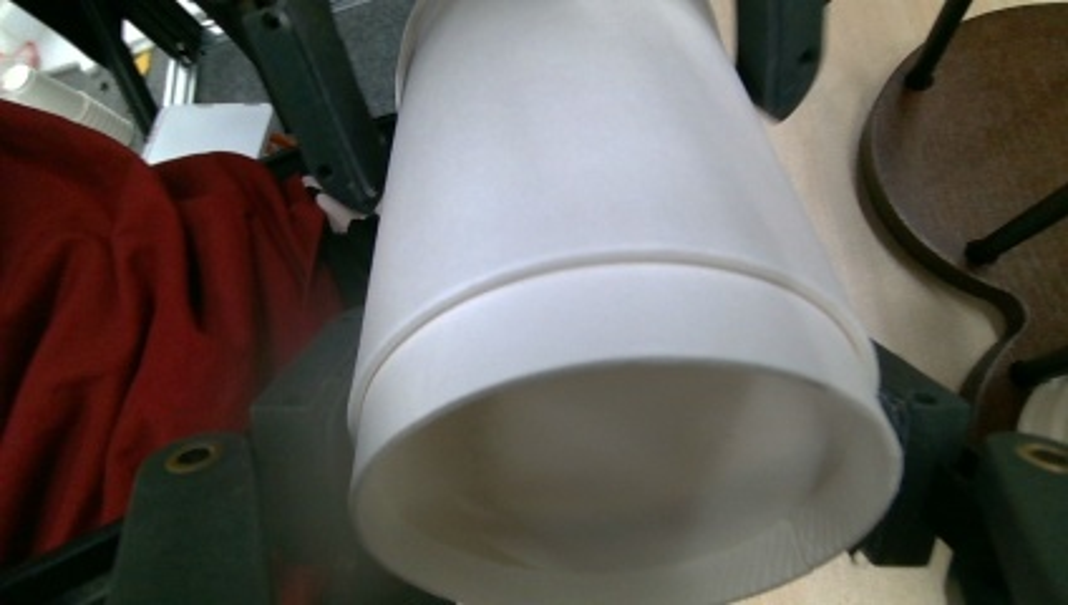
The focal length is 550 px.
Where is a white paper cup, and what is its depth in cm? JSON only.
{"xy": [661, 278], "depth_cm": 5.2}
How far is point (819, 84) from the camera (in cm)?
20.6
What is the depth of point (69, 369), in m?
0.222
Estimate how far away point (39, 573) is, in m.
0.061
